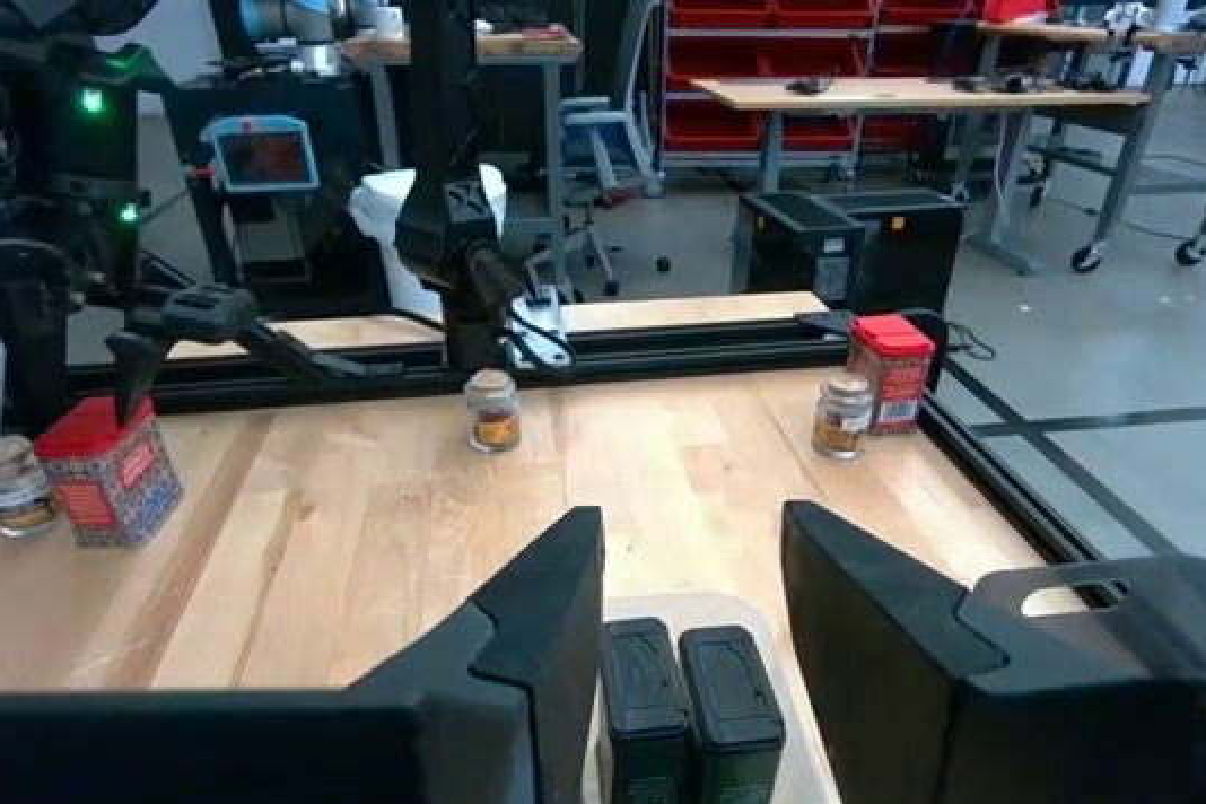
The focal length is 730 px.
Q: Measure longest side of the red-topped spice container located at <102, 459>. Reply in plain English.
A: 3.9 inches.
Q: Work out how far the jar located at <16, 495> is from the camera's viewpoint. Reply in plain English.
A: The jar located at <16, 495> sits about 18.6 inches away.
